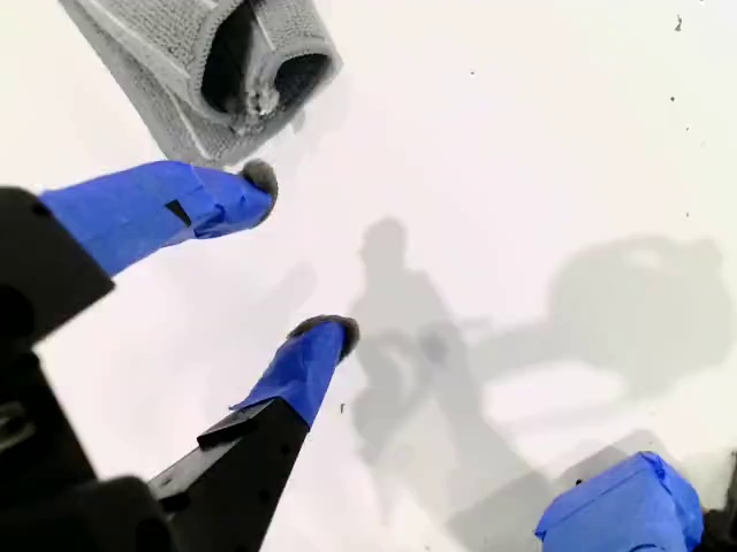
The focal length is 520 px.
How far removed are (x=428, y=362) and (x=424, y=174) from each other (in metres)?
0.074

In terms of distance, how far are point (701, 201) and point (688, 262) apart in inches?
0.77

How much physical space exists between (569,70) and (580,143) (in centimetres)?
2.4

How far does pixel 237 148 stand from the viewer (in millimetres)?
212

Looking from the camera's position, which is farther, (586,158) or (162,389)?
(162,389)

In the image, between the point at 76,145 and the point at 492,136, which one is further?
the point at 76,145

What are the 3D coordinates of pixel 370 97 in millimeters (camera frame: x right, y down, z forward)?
(-1, -68, 198)

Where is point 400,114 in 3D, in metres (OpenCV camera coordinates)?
(0.010, -0.061, 0.196)

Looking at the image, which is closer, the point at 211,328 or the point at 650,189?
the point at 650,189

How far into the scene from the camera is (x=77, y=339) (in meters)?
0.270

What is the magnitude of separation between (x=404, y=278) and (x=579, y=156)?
2.99 inches

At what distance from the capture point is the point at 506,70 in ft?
0.592

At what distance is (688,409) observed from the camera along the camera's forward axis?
0.574ft

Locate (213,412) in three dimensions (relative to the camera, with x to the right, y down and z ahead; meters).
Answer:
(-0.075, 0.065, 0.246)

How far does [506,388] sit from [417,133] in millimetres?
101

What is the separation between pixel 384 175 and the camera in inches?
7.86

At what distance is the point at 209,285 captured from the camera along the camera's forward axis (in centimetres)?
23.4

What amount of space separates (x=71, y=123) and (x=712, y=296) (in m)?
0.276

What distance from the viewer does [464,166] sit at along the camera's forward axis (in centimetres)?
19.1

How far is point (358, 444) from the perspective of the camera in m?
0.224

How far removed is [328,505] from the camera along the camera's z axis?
9.27 inches
